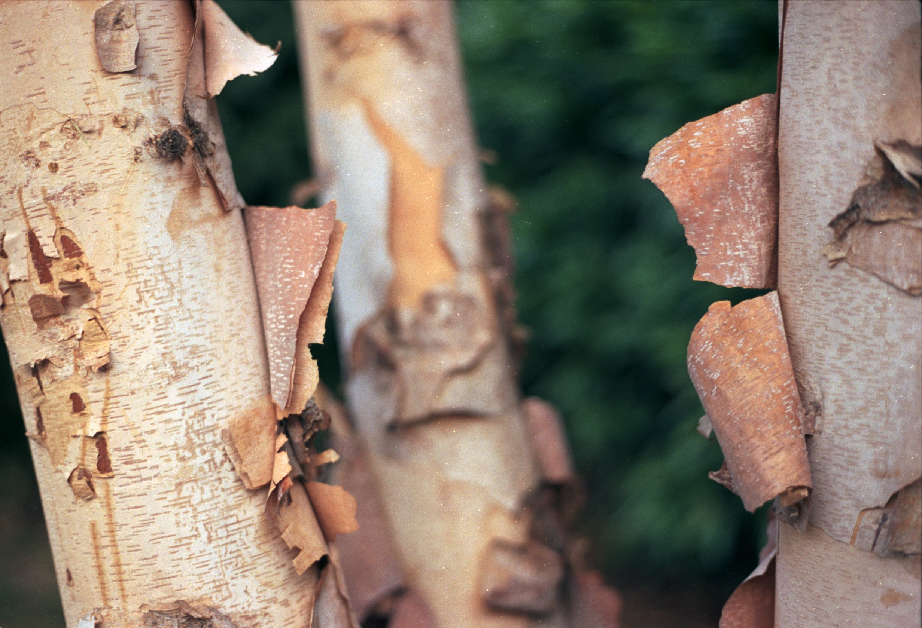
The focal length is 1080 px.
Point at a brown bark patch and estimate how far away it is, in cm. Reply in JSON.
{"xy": [751, 397], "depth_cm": 42.7}
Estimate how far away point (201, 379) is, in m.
0.424
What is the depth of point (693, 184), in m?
0.441
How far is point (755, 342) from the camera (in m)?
0.430
